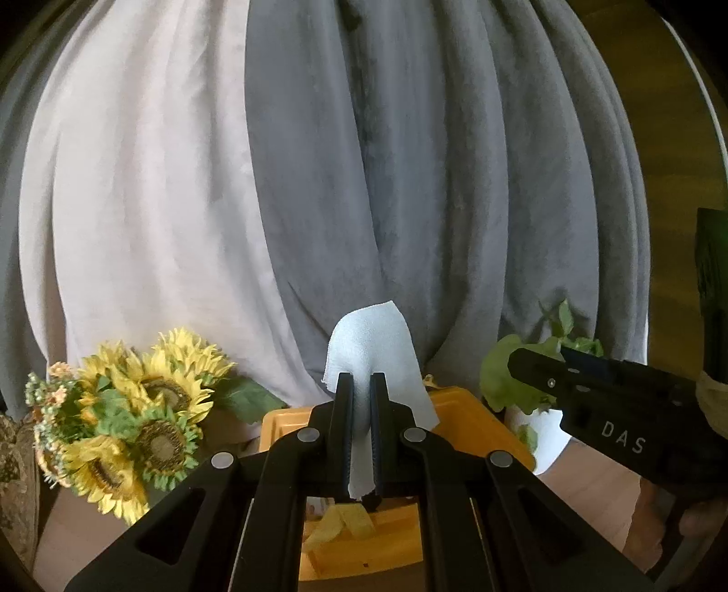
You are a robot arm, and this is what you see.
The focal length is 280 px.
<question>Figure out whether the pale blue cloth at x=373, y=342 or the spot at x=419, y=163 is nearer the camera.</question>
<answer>pale blue cloth at x=373, y=342</answer>
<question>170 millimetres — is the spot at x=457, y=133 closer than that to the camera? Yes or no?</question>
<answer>no</answer>
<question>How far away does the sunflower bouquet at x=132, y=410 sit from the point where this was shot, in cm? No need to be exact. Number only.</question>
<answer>17</answer>
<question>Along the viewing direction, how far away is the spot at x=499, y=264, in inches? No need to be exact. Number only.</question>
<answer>13</answer>
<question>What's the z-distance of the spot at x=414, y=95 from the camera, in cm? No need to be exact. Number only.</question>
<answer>30</answer>
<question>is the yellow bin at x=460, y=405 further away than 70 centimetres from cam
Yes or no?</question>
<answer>no</answer>
